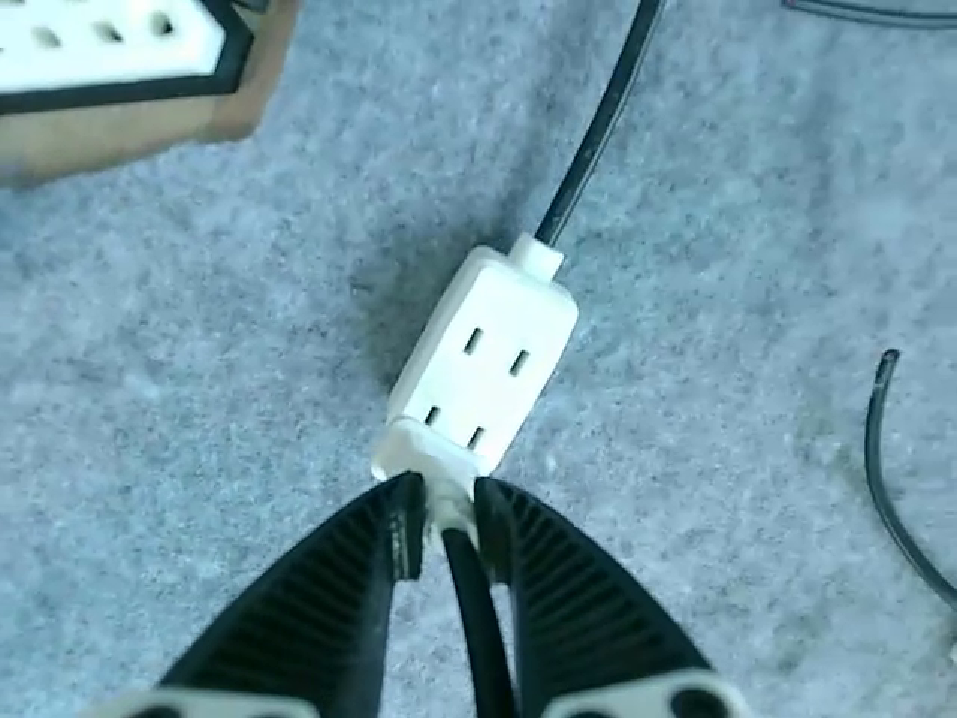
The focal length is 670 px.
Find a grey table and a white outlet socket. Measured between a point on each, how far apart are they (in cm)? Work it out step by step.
Grey table: pixel (748, 449), depth ≈ 19.0 cm
White outlet socket: pixel (482, 367), depth ≈ 14.7 cm
Offset across the image ≈ 7.7 cm
Depth offset = 19.0 − 14.7 = 4.3 cm
Straight-line distance = √(offset across the image² + depth offset²) = √(7.7² + 4.3²) = 8.8 cm
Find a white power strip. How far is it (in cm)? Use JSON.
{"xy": [90, 42], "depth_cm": 12.0}
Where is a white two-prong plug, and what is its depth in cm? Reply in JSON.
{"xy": [426, 455], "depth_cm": 14.5}
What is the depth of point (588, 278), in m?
0.16
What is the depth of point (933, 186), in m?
0.17
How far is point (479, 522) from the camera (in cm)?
12.1
